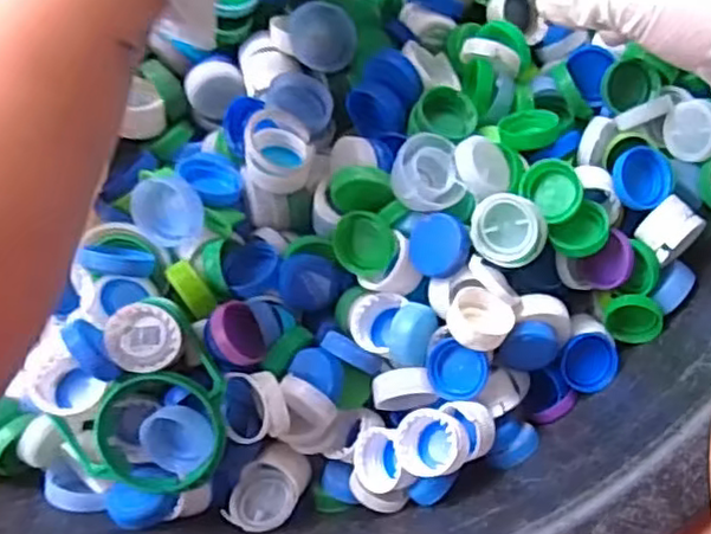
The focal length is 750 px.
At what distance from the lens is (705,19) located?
0.257 metres

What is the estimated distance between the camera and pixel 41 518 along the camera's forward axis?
39.0 cm

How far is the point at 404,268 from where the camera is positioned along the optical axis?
15.12 inches

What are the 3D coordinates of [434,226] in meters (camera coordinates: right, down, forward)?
(0.041, -0.018, 0.376)

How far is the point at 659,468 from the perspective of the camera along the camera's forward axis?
27.5 centimetres

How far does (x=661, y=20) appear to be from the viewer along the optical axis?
26.8 cm

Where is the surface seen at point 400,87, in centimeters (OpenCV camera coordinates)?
(2.7, -8.9, 40.8)

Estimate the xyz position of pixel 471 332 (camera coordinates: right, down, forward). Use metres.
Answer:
(0.056, 0.031, 0.356)

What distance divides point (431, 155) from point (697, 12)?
0.156 m

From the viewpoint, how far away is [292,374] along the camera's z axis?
38.1cm

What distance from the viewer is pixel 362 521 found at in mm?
378

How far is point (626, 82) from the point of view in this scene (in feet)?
1.303

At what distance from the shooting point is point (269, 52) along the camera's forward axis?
1.448ft

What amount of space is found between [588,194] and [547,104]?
0.063m
